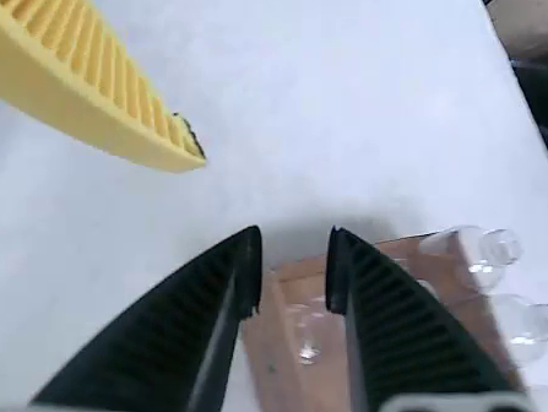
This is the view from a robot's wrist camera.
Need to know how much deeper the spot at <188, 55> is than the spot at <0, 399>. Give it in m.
roughly 0.106 m
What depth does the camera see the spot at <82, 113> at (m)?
roughly 0.120 m
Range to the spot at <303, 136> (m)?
roughly 0.405 m
